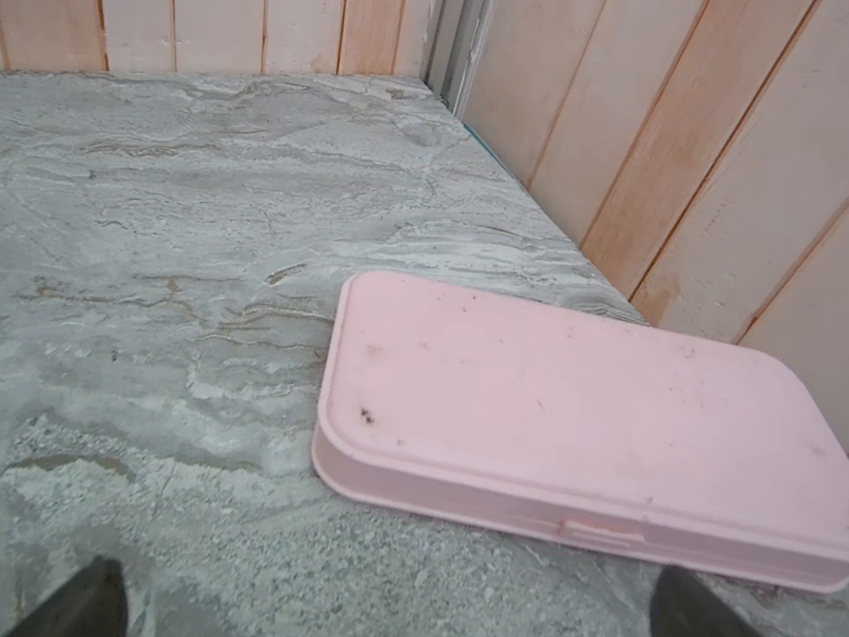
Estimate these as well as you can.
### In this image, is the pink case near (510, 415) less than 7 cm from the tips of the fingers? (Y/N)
N

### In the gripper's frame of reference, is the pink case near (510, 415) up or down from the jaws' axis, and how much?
down by 4.6 cm

